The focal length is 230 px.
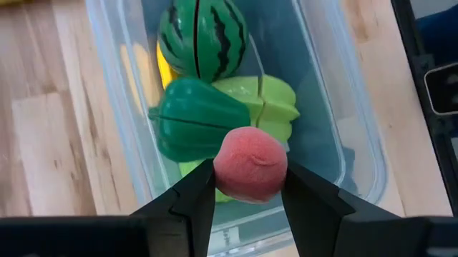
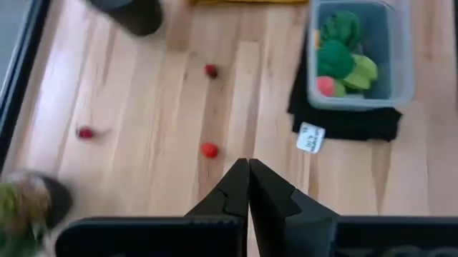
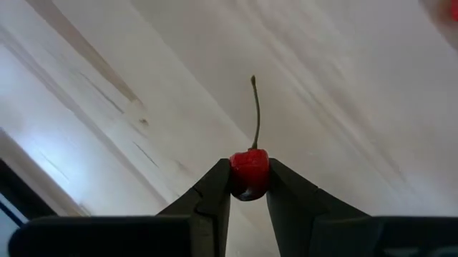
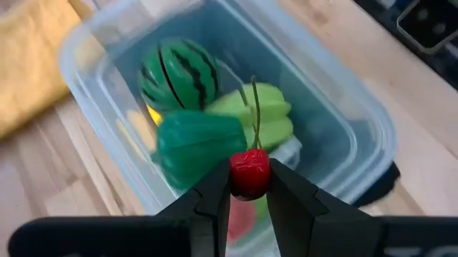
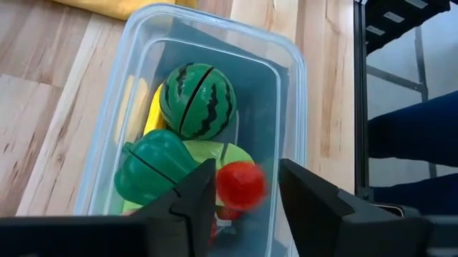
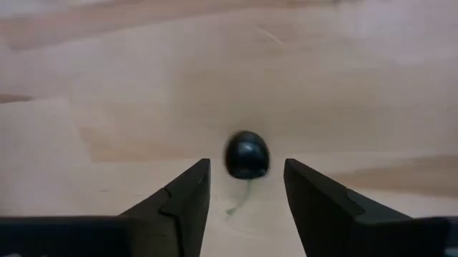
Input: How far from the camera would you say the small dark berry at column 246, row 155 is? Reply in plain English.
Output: Along the camera's viewing axis, the small dark berry at column 246, row 155 is 119 mm out.
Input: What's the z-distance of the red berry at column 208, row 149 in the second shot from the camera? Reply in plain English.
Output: The red berry at column 208, row 149 in the second shot has a depth from the camera of 354 mm.
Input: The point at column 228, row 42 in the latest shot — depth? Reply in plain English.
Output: The photo places the point at column 228, row 42 in the latest shot at a depth of 116 mm.
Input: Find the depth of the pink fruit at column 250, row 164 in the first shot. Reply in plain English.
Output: The camera is separated from the pink fruit at column 250, row 164 in the first shot by 89 mm.
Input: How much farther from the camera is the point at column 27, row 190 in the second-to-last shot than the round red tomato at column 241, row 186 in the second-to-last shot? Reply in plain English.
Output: The front-to-back separation from the round red tomato at column 241, row 186 in the second-to-last shot back to the point at column 27, row 190 in the second-to-last shot is 41 mm.
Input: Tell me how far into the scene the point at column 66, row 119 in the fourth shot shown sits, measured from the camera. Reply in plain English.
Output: The distance between the lens and the point at column 66, row 119 in the fourth shot shown is 222 mm.
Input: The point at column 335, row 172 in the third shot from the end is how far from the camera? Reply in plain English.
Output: Along the camera's viewing axis, the point at column 335, row 172 in the third shot from the end is 133 mm out.
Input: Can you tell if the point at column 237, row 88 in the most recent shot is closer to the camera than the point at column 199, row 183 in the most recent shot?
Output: no
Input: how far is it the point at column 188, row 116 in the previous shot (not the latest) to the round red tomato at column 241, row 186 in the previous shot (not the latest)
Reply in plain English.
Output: The segment joining the point at column 188, row 116 in the previous shot (not the latest) and the round red tomato at column 241, row 186 in the previous shot (not the latest) has a length of 64 mm.
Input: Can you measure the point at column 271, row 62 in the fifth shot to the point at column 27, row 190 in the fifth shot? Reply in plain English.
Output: The point at column 27, row 190 in the fifth shot lies at a distance from the point at column 271, row 62 in the fifth shot of about 212 mm.
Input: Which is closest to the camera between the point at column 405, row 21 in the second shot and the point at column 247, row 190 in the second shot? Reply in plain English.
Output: In the depth comparison of the point at column 405, row 21 in the second shot and the point at column 247, row 190 in the second shot, the closer one is the point at column 247, row 190 in the second shot.
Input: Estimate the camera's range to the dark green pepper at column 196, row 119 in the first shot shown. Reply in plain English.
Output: From the lens, the dark green pepper at column 196, row 119 in the first shot shown is about 121 mm away.
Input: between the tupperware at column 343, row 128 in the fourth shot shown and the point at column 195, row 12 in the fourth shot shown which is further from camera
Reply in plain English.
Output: Comparing the tupperware at column 343, row 128 in the fourth shot shown with the point at column 195, row 12 in the fourth shot shown, the object at greater depth is the point at column 195, row 12 in the fourth shot shown.
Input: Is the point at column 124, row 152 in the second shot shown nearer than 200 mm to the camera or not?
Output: no
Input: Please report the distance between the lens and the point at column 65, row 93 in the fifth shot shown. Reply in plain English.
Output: The photo places the point at column 65, row 93 in the fifth shot shown at a depth of 198 mm.
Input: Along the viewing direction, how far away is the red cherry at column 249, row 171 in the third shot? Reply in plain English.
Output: The distance from the camera to the red cherry at column 249, row 171 in the third shot is 92 mm.
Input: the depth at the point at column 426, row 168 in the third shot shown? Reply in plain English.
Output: Seen from the camera, the point at column 426, row 168 in the third shot shown lies at a depth of 164 mm.
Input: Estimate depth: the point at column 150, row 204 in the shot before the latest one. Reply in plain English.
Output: As far as I can tell, the point at column 150, row 204 in the shot before the latest one is 63 mm from the camera.
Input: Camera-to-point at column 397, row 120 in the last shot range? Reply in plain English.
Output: The distance from the camera to the point at column 397, row 120 in the last shot is 119 mm.
